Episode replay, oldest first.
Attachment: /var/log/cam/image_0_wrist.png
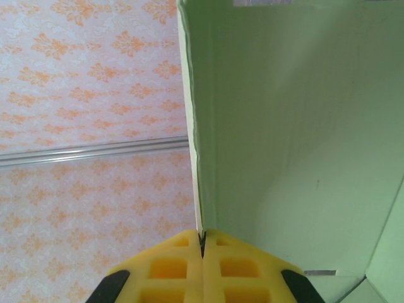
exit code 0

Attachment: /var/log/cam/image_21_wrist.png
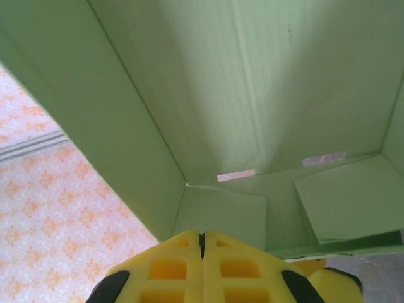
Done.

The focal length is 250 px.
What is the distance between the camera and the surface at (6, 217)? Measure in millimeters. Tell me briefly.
Close to 751 mm.
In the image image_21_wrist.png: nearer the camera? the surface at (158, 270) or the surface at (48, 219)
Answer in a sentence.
The surface at (158, 270) is closest.
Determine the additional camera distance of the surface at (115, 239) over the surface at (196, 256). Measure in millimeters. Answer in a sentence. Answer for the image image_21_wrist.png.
It's 603 mm deeper.
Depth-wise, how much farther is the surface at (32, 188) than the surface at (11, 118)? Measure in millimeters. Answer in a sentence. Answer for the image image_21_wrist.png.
I'd say 127 mm.
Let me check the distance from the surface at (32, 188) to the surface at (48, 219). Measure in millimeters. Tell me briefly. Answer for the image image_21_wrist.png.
Somewhere around 119 mm.
